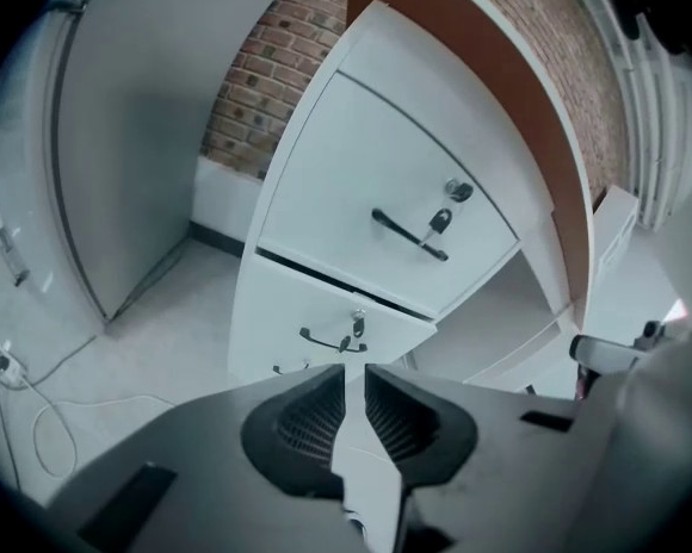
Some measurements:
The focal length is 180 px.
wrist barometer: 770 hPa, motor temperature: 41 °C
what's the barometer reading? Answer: the wrist barometer reads 770 hPa.
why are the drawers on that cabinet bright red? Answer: they're not red, they're white
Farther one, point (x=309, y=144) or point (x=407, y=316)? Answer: point (x=407, y=316)
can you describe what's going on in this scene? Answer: a gripper with dark ridged finger pads is pointed at a white drawer cabinet with dark handles and keys in its locks. there's brick-patterned wall behind it and a grey panel off to the left. some cables run across the pale floor at the lower left.
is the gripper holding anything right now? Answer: no, it doesn't seem to be holding anything
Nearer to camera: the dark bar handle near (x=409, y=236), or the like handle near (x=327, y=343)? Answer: the dark bar handle
